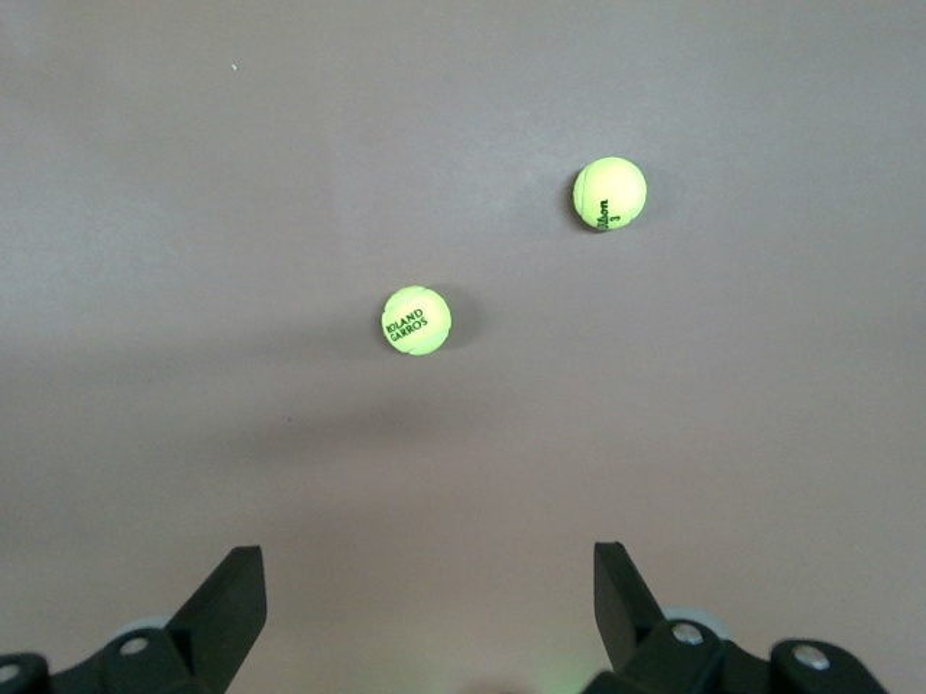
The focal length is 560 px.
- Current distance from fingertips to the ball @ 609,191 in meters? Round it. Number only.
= 0.43
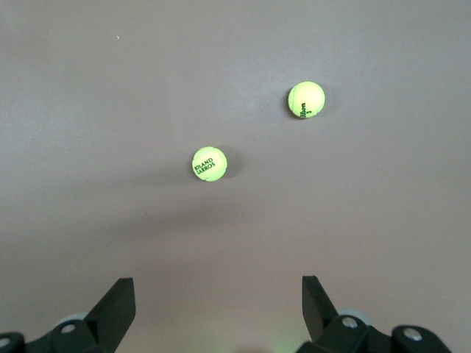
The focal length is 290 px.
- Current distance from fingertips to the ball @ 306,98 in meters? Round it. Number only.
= 0.43
